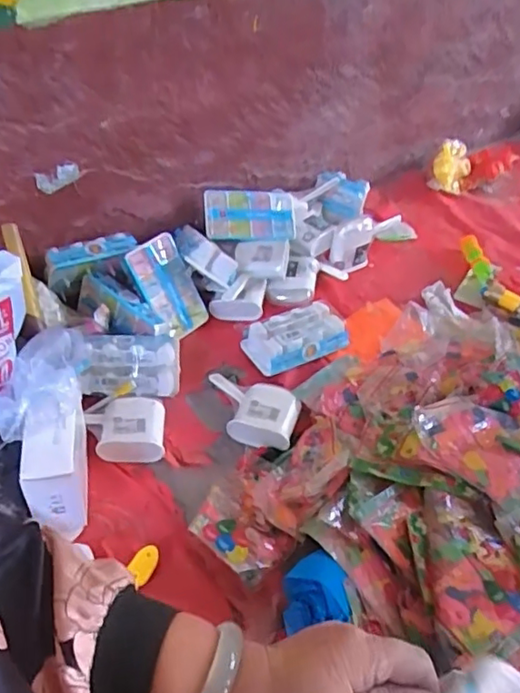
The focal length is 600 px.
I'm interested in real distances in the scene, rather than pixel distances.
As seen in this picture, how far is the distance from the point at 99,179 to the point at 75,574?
90.8cm

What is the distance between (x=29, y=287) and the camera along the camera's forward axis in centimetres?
101.2

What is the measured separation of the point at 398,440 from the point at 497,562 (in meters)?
0.224

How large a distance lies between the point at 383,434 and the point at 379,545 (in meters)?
0.201

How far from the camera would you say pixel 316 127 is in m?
1.322

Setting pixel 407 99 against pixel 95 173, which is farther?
pixel 407 99

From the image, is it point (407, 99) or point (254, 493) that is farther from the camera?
point (407, 99)

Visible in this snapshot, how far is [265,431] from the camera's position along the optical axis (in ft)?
3.203

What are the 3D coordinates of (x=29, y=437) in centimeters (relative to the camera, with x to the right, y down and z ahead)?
(-31.6, 12.5, 79.7)

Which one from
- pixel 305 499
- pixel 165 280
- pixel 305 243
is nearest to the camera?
pixel 305 499

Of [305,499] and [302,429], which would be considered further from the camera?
[302,429]

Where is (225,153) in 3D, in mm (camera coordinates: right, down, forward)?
(-71, -392, 1254)

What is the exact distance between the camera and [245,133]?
1238 millimetres

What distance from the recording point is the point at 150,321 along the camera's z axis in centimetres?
108.2

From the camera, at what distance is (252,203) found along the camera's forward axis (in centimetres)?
124.1

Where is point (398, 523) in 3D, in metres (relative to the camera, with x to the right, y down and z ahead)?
(0.196, 0.252, 0.837)

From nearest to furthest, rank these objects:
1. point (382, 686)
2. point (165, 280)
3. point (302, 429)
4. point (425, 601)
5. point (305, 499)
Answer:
point (382, 686)
point (425, 601)
point (305, 499)
point (302, 429)
point (165, 280)

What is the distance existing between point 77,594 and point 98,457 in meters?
0.673

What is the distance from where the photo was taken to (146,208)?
3.914 feet

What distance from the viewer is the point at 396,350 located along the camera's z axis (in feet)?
3.718

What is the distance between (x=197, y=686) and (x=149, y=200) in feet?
3.338

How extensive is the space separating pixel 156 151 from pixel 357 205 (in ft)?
1.614

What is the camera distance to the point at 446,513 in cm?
83.1
